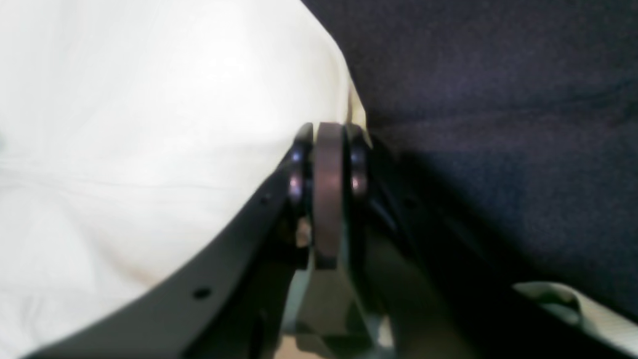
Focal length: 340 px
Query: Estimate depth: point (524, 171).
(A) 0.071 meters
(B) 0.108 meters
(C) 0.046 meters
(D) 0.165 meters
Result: (B) 0.108 meters
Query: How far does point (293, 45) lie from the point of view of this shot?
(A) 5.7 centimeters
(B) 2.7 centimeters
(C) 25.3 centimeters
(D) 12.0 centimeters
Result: (D) 12.0 centimeters
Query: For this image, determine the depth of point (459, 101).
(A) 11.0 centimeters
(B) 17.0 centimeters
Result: (A) 11.0 centimeters
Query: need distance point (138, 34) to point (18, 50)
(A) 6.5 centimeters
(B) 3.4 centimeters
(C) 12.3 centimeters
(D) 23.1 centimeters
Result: (A) 6.5 centimeters
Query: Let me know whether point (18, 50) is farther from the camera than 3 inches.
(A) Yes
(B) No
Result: (A) Yes
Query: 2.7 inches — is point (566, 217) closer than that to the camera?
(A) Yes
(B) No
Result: (B) No
